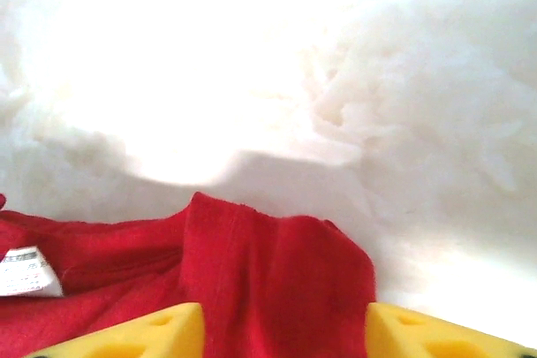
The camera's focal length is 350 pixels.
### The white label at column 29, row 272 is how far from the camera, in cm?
The white label at column 29, row 272 sits about 14.1 centimetres away.

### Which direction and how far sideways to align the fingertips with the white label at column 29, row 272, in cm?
From here, 10.4 centimetres to the left.

